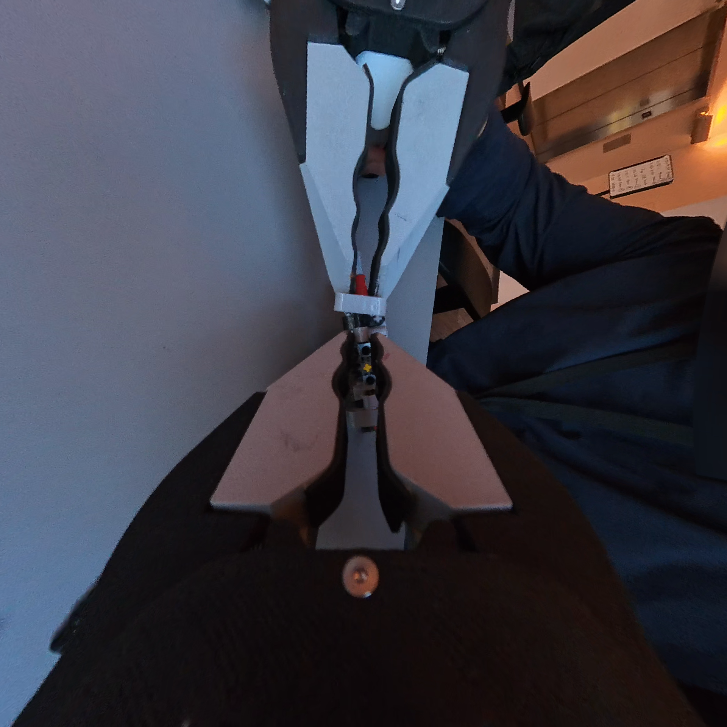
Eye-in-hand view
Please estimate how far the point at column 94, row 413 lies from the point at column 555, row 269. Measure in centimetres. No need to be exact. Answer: It comes to 45 cm.
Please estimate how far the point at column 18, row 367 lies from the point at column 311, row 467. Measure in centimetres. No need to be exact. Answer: It comes to 10 cm.
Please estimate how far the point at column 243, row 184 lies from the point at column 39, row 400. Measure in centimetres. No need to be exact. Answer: It comes to 13 cm.
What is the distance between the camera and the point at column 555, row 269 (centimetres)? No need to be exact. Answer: Close to 38 cm.
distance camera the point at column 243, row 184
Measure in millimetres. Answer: I'd estimate 156 mm.
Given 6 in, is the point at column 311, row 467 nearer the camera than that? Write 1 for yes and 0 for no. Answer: 1
